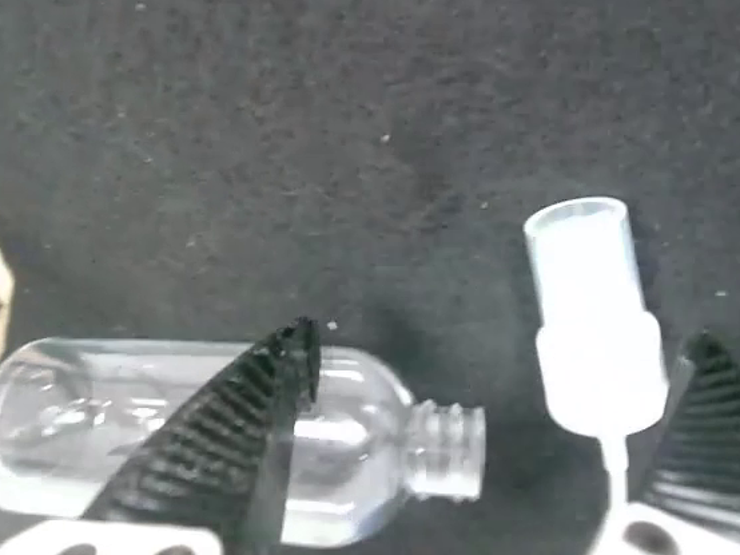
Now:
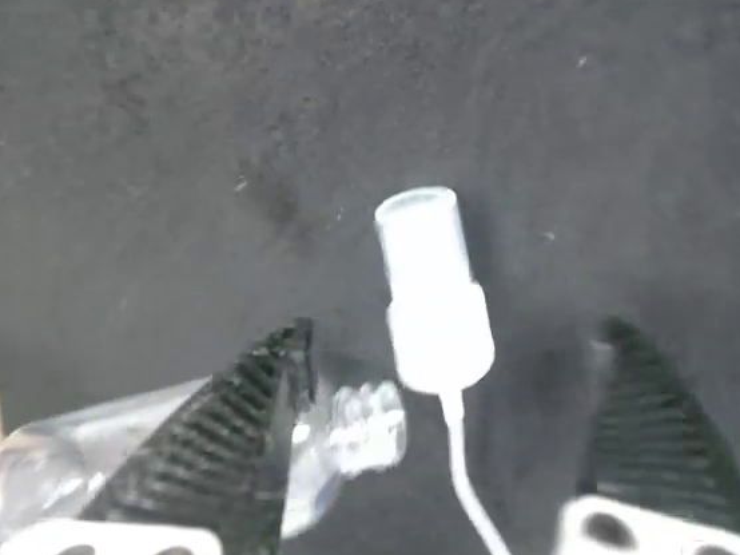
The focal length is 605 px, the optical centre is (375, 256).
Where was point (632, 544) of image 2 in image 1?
on the gripper
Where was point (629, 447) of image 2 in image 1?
on the gripper
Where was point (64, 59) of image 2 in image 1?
out of view
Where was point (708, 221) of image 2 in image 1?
out of view
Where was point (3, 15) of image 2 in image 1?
out of view
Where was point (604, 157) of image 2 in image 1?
out of view
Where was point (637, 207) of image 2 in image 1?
out of view
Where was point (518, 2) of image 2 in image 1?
out of view
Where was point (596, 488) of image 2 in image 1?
on the gripper
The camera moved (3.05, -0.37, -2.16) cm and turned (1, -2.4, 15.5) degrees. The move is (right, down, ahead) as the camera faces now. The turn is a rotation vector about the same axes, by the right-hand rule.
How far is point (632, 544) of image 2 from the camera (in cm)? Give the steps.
Match in image 1: it moves with the camera, so can't triangulate
Estimated depth ≈ 7.4 cm
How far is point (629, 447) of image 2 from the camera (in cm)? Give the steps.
Match in image 1: it moves with the camera, so can't triangulate
Estimated depth ≈ 9.1 cm
